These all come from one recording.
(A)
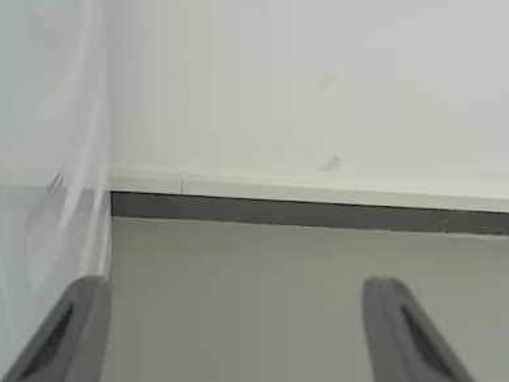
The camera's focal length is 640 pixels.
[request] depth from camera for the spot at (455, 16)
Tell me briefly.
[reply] I'd estimate 84.4 centimeters.
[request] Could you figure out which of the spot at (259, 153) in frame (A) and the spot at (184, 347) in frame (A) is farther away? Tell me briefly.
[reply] The more distant is the spot at (259, 153) in frame (A).
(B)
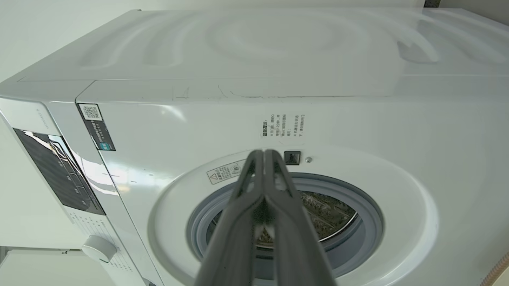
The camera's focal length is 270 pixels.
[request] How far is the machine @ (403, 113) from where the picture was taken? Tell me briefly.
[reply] Approximately 30.1 centimeters.
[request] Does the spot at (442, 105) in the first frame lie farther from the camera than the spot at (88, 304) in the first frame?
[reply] yes
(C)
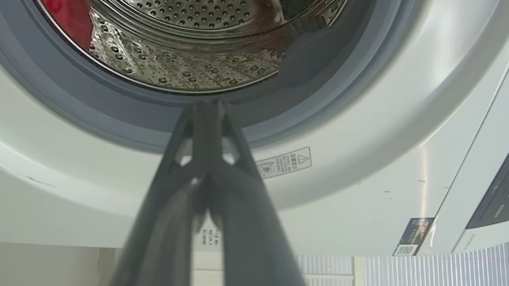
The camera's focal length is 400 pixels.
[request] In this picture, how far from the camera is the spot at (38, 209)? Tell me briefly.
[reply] 41.4 centimeters.
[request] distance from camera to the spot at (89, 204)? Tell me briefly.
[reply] Looks like 41.0 centimeters.
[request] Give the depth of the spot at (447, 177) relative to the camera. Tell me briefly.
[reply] Close to 40.1 centimeters.
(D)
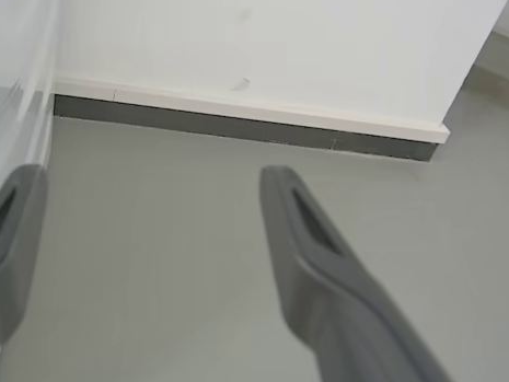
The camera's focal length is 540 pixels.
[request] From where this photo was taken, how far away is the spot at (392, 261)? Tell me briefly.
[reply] Estimated at 83.7 centimeters.
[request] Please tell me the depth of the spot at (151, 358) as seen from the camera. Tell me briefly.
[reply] Maybe 60.7 centimeters.
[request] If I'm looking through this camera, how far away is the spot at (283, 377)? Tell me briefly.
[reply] Looks like 63.7 centimeters.
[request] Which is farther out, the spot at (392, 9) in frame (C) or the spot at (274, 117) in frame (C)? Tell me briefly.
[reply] It's the spot at (274, 117) in frame (C).
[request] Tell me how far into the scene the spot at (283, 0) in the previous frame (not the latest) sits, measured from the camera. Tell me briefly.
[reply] Somewhere near 68.2 centimeters.
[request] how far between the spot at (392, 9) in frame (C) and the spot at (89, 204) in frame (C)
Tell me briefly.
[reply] I get 33.6 centimeters.
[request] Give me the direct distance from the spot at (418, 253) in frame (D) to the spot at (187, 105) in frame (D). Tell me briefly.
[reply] It comes to 42.8 centimeters.
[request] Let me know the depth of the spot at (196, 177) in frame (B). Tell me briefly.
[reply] I'd estimate 37.9 centimeters.
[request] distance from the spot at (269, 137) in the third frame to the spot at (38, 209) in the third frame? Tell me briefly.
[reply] Around 25.4 centimeters, point to point.
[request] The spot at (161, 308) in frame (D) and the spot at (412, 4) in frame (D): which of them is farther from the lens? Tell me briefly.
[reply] That's the spot at (412, 4) in frame (D).
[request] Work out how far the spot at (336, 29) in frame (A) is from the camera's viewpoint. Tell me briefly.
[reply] Approximately 84.6 centimeters.
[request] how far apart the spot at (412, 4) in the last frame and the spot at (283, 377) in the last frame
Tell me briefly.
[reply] ~59.4 centimeters
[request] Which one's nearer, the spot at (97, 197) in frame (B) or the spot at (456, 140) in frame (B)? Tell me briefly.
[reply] The nearer one is the spot at (456, 140) in frame (B).
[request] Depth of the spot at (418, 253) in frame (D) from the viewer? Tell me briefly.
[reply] I'd estimate 86.4 centimeters.
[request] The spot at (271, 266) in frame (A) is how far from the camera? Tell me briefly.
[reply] It's about 89.2 centimeters away.
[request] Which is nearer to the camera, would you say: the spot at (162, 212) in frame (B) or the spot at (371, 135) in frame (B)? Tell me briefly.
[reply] the spot at (371, 135) in frame (B)
